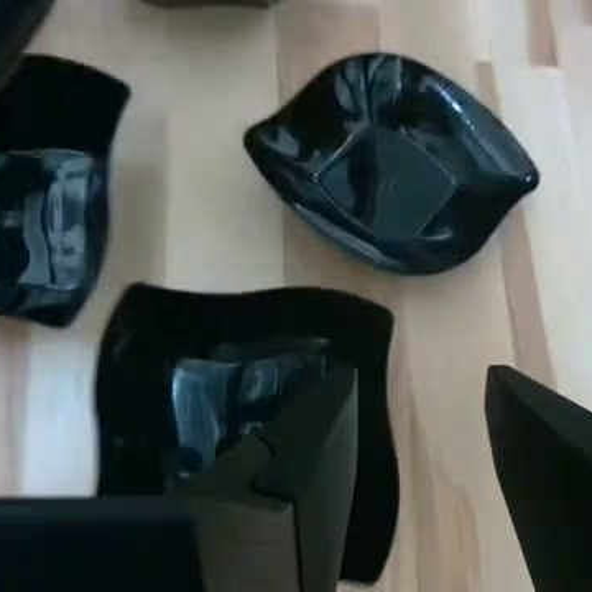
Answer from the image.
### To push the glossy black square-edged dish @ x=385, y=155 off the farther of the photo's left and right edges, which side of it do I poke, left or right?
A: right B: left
A

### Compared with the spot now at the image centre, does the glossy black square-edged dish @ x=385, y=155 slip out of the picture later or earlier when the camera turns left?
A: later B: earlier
B

